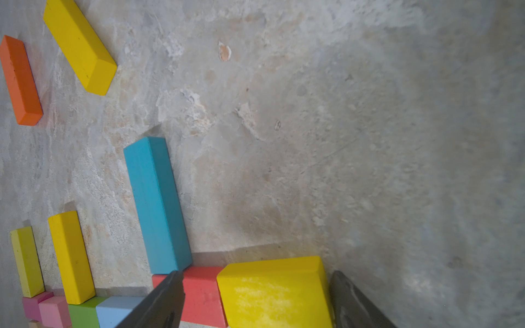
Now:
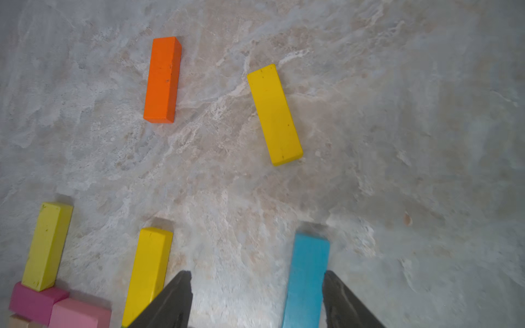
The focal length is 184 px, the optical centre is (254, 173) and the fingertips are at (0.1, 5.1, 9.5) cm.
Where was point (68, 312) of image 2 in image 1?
[45, 306]
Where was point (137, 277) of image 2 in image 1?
[60, 260]
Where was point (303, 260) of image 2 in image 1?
[136, 172]
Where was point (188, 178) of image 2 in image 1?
[66, 155]
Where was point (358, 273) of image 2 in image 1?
[203, 156]
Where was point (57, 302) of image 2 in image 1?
[41, 302]
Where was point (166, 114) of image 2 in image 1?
[25, 108]
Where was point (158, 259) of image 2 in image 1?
[64, 237]
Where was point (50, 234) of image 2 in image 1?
[20, 253]
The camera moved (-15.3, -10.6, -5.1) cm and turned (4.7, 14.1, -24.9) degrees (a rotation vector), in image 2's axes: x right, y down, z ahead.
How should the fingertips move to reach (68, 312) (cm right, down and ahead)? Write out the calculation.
Same point in image 1: (45, 306)
Lens distortion: small
Without the rotation = (45, 306) rotated by (-4.7, -14.1, 24.9) degrees = (-201, 231)
Disparity in x = -201 − 68 = -269 px
Pixels from centre = -201 − 254 = -455 px
Depth = (focal length × move right − pixels from centre × move ahead) / disparity = (184 × (-15.3) − (-455) × (-5.1)) / (-269) = (-2815.2 − 2320.5) / (-269) = -5135.7 / (-269) = 19.1 cm
Right of the camera ≈ -19.4 cm
Down from the camera ≈ 13.5 cm
From the fingertips = (right, down, depth) − fingertips = (-19.4, 13.5, 19.1) − (0.1, 5.1, 9.5) = (-19.5, 8.4, 9.6) cm
Would the fingertips close on that exact spot? no
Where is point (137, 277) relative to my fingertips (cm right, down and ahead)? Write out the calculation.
Same point in image 1: (60, 260)
Lens distortion: small
Without the rotation = (60, 260) rotated by (-4.7, -14.1, 24.9) degrees = (-120, 174)
Disparity in x = -120 − 137 = -257 px
Pixels from centre = -120 − 254 = -374 px
Depth = (focal length × move right − pixels from centre × move ahead) / disparity = (184 × (-15.3) − (-374) × (-5.1)) / (-257) = (-2815.2 − 1907.4) / (-257) = -4722.6 / (-257) = 18.4 cm
Right of the camera ≈ -11.7 cm
Down from the camera ≈ 9.7 cm
From the fingertips = (right, down, depth) − fingertips = (-11.7, 9.7, 18.4) − (0.1, 5.1, 9.5) = (-11.8, 4.6, 8.9) cm
Would the fingertips close on that exact spot? no
